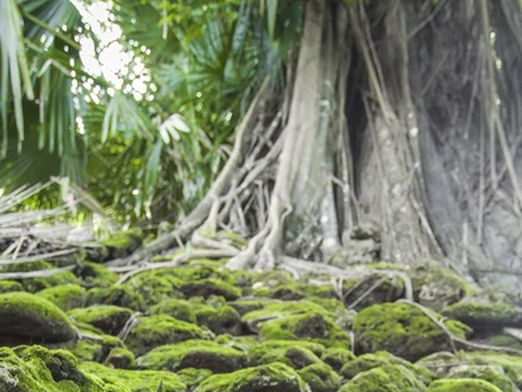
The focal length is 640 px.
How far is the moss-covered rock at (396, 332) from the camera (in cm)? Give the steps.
Edge pixels: (352, 327), (452, 344)
Actual size ≈ 36.5 cm
Apparent size = √((452 − 352)² + (344 − 327)²) = 101 px
Distance from the camera = focal length × actual size / apparent size = 640 × 36.5 / 101 = 231.3 cm
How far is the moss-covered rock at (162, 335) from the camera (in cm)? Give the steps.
Edge pixels: (125, 345), (200, 326)
Actual size ≈ 25.3 cm
Apparent size = √((200 − 125)² + (345 − 326)²) = 77 px
Distance from the camera = focal length × actual size / apparent size = 640 × 25.3 / 77 = 210.3 cm
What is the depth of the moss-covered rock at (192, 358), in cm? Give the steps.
Edge pixels: (137, 359), (247, 363)
Actual size ≈ 32.1 cm
Apparent size = √((247 − 137)² + (363 − 359)²) = 110 px
Distance from the camera = focal length × actual size / apparent size = 640 × 32.1 / 110 = 186.8 cm
